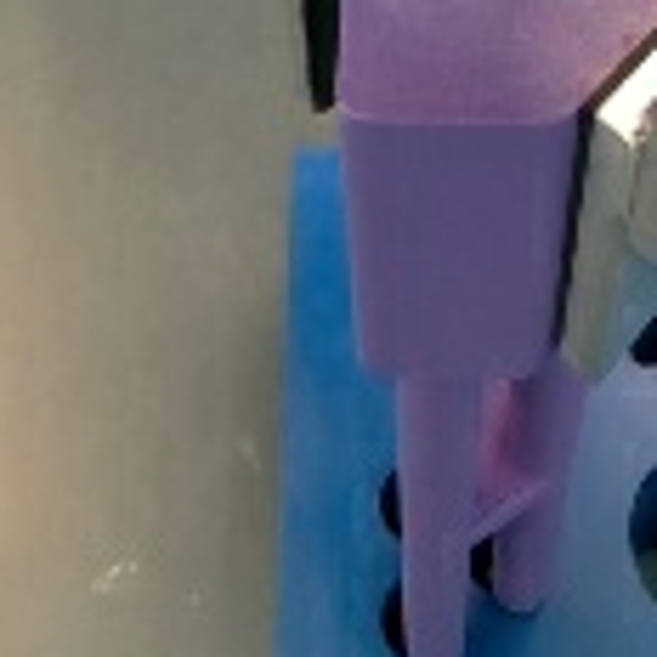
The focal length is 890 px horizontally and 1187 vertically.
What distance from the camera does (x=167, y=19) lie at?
0.430 meters

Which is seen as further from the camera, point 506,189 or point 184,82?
point 184,82

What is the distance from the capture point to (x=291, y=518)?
0.252 metres

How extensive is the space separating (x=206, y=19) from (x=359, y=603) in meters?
0.259

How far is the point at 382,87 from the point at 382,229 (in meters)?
0.015

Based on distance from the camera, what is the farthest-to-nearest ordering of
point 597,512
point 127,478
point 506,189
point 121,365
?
1. point 121,365
2. point 127,478
3. point 597,512
4. point 506,189

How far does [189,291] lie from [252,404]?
0.049 meters

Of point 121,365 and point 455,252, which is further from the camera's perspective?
point 121,365

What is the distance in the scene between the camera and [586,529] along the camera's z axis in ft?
0.792

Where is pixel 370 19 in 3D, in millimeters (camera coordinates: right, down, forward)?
(6, -31, 120)

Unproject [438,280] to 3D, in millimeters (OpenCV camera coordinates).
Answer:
(16, -5, 127)

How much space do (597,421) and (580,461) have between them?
0.039 ft

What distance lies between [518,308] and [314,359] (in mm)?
150

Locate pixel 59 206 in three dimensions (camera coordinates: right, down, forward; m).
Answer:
(-0.111, -0.038, 0.383)

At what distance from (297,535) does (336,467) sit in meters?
0.019

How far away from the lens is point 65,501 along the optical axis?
320 millimetres

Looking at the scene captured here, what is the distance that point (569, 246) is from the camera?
12.3 centimetres

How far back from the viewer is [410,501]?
0.583 feet

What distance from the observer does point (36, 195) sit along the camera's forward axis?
0.387 m

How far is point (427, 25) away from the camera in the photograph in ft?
0.387

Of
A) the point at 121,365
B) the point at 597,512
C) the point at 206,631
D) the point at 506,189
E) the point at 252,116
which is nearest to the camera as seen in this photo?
the point at 506,189

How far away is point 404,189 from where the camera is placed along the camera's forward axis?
0.117 metres

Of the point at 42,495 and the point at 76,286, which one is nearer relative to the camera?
the point at 42,495
